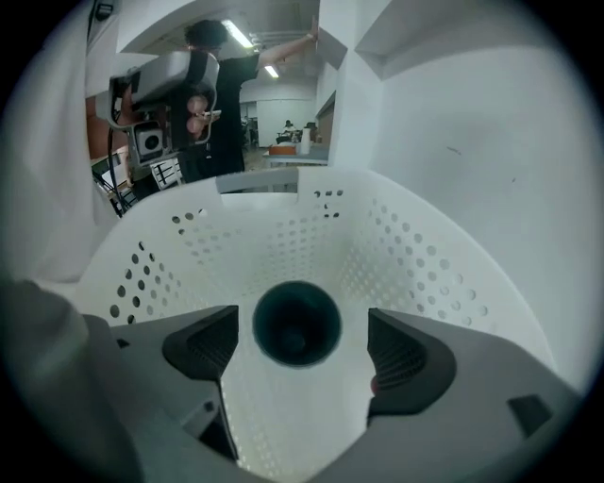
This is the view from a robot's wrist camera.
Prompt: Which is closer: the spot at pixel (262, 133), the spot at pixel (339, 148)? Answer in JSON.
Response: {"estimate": "spot at pixel (339, 148)"}

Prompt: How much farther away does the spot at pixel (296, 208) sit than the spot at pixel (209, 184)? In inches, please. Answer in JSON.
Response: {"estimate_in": 2.0}

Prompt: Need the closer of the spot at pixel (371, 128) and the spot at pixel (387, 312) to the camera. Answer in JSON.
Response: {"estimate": "spot at pixel (387, 312)"}

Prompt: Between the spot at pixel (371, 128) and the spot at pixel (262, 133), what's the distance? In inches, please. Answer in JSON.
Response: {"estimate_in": 222.8}

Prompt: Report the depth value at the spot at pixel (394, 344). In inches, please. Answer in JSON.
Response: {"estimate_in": 2.0}

